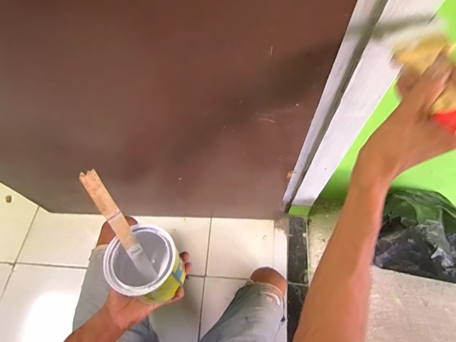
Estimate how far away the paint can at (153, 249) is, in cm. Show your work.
Edge pixels: (102, 267), (184, 267)
Real size ≈ 13.7 cm
Size in pixels = 184 - 102 = 82 px
Focal length ≈ 280 px
Distance = focal length × real size / size in pixels = 280 × 13.7 / 82 = 46.8 cm
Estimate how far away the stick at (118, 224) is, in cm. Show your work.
Edge pixels: (85, 171), (154, 278)
Real size ≈ 19.6 cm
Size in pixels = √((154 - 85)² + (278 - 171)²) = 127 px
Distance = focal length × real size / size in pixels = 280 × 19.6 / 127 = 43.2 cm
